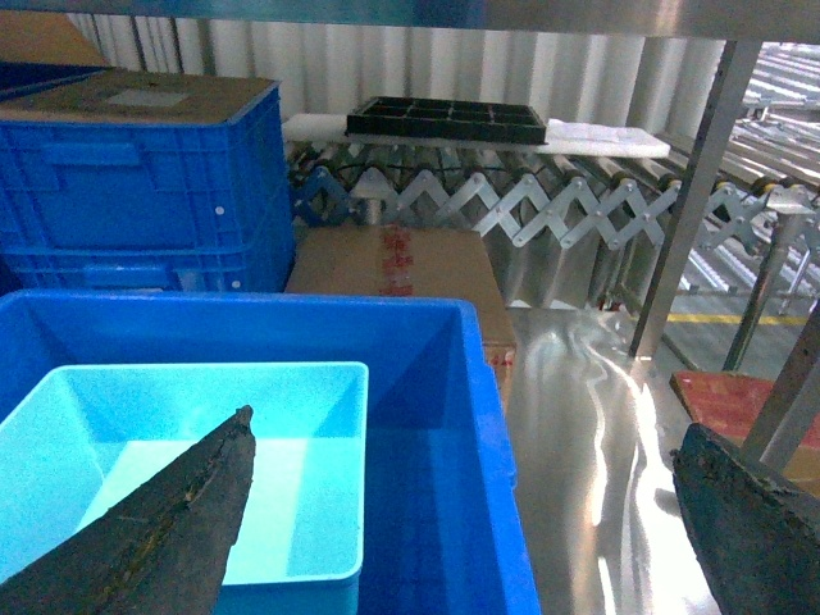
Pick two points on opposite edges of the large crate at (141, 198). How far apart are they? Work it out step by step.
True size ≈ 16.1 cm
Opposite edges: (134, 120), (147, 249)
Size in pixels = sqrt((147 - 134)^2 + (249 - 120)^2) = 130 px
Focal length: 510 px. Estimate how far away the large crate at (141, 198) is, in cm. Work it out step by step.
Depth = focal length * true size / size in pixels = 510 * 16.1 / 130 = 63.2 cm
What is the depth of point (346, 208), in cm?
112.6
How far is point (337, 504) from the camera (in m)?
0.50
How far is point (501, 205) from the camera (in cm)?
114.2
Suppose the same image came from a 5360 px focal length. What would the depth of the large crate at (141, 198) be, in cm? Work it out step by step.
Depth = focal length * true size / size in pixels = 5360 * 16.1 / 130 = 663.8 cm
